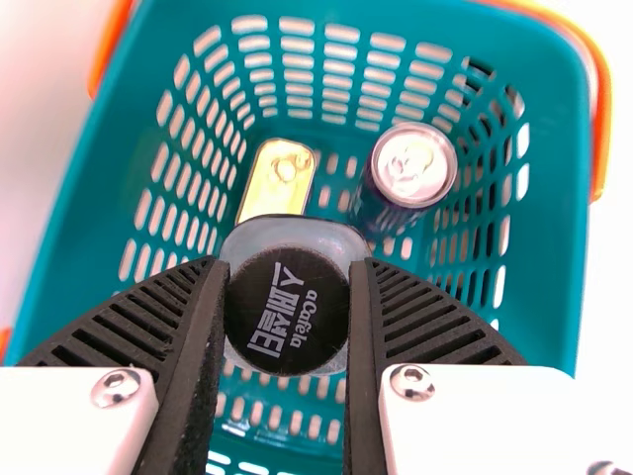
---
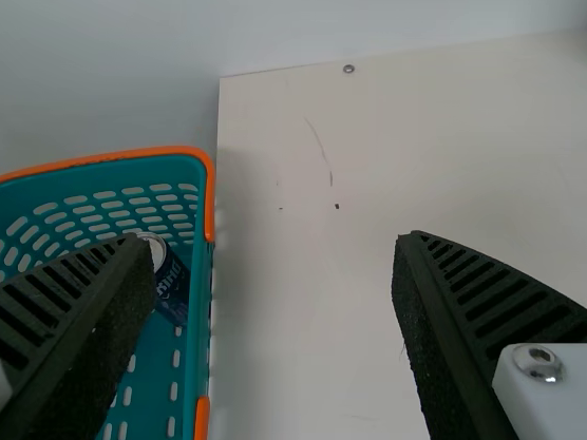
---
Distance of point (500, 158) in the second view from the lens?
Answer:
The estimated depth of point (500, 158) in the second view from the camera is 42.6 centimeters.
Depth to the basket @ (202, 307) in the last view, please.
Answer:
Along the camera's viewing axis, the basket @ (202, 307) in the last view is 33.5 centimeters out.
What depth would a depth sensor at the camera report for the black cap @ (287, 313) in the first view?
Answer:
From the look of it, the black cap @ (287, 313) in the first view is 11.4 centimeters from the camera.
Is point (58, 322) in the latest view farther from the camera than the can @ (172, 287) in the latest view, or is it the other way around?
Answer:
Of point (58, 322) in the latest view and the can @ (172, 287) in the latest view, the more distant from the viewpoint is the can @ (172, 287) in the latest view.
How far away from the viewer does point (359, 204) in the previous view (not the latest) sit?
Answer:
Seen from the camera, point (359, 204) in the previous view (not the latest) lies at a depth of 30.5 centimeters.
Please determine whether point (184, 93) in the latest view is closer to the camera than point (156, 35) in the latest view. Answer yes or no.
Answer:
No
